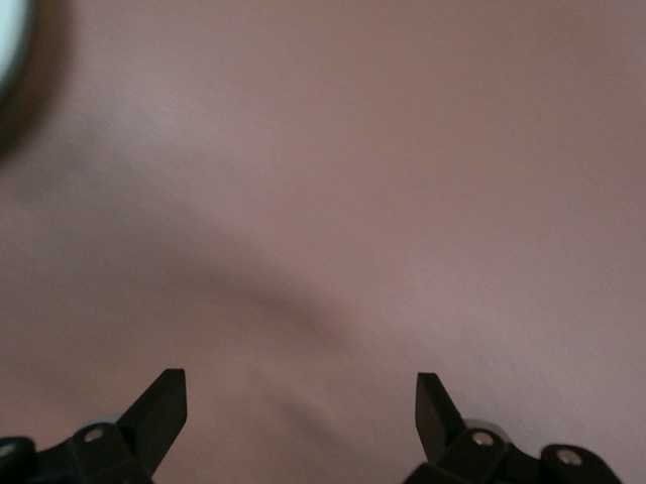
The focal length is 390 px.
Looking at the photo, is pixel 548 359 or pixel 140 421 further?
pixel 548 359

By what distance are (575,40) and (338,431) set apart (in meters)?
0.27

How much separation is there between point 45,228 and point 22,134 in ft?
0.18

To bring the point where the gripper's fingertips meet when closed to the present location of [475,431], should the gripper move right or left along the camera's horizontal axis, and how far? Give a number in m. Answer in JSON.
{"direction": "right", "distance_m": 0.052}

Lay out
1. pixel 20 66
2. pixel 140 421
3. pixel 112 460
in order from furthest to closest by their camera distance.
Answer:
pixel 20 66, pixel 140 421, pixel 112 460

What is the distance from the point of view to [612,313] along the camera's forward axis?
0.758 ft

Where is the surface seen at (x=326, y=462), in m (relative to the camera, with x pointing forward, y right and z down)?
(0.223, 0.000, 0.124)

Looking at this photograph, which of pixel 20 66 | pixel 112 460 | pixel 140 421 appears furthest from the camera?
pixel 20 66

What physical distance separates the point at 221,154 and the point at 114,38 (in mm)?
93

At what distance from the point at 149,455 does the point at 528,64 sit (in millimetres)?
273

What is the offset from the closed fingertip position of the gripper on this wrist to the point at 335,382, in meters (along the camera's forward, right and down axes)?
(0.060, 0.016, 0.016)

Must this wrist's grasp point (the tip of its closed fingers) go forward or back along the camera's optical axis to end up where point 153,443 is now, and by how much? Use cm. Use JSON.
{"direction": "back", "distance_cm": 4.1}

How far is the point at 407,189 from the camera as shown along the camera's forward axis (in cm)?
22.9

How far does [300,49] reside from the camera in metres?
0.23

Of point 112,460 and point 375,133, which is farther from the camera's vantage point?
point 375,133

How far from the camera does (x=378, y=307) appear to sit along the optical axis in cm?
22.7

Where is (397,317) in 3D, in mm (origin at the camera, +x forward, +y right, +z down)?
(227, 41, 41)

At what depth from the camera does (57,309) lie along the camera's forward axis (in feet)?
0.72

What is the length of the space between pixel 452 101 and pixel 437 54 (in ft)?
0.10

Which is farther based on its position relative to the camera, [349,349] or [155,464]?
[349,349]

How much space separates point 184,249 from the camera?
22.4 cm

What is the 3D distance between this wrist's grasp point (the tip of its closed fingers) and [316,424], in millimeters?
71

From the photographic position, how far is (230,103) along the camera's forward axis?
22.7 cm

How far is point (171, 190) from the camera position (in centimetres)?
22.5

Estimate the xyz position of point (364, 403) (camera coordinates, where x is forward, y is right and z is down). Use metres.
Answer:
(0.225, 0.022, 0.091)

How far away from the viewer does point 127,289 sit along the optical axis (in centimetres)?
22.2

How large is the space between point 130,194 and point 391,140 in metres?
0.15
